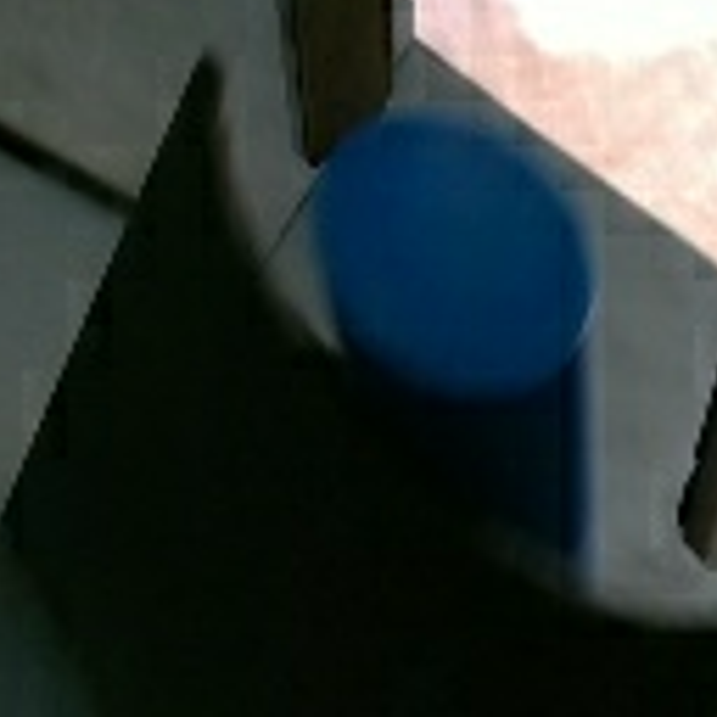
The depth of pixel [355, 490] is 123 mm.
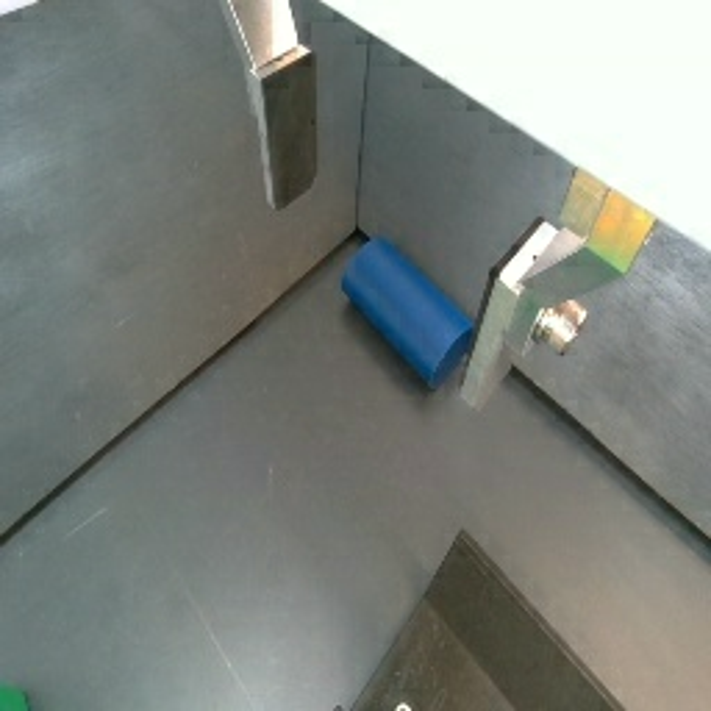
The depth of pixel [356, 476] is 304 mm.
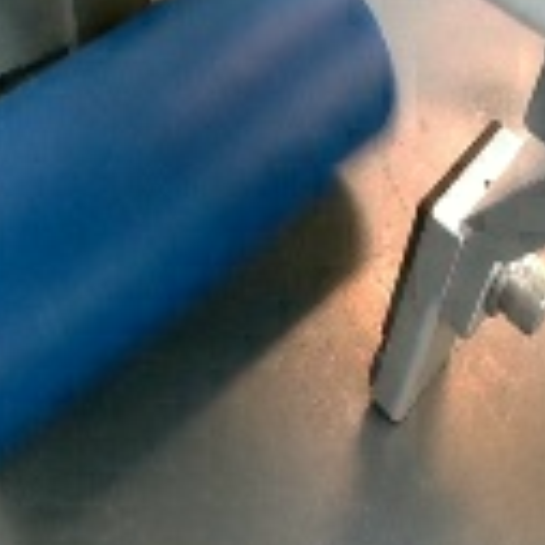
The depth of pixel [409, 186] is 165 mm.
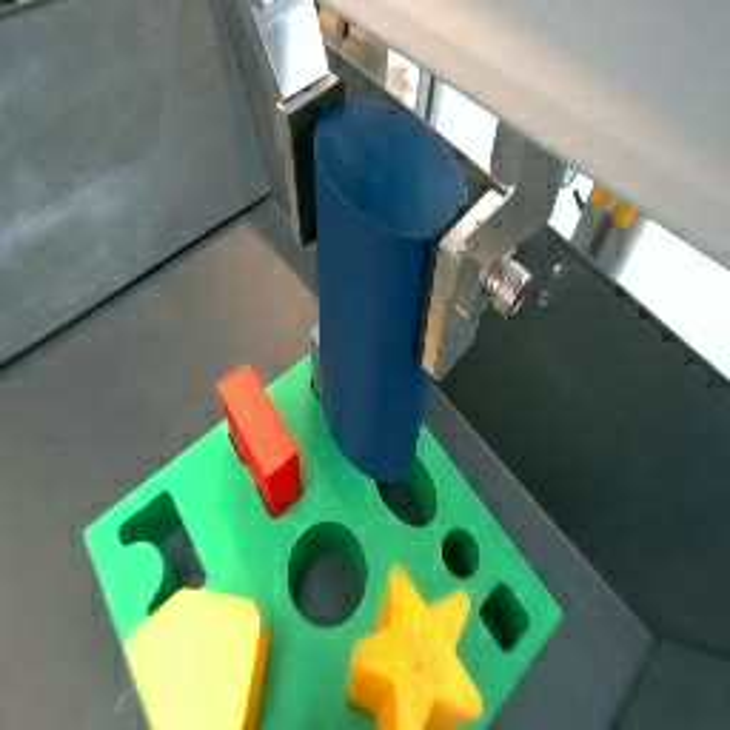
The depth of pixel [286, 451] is 276 mm.
